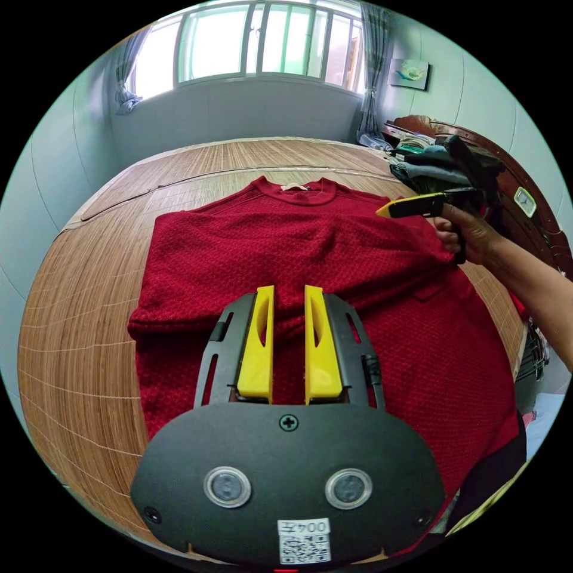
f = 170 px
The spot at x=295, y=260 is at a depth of 19.2 cm.
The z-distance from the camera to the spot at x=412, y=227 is 28.2 cm.
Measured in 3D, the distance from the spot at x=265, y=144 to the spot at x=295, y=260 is 91.5 cm.
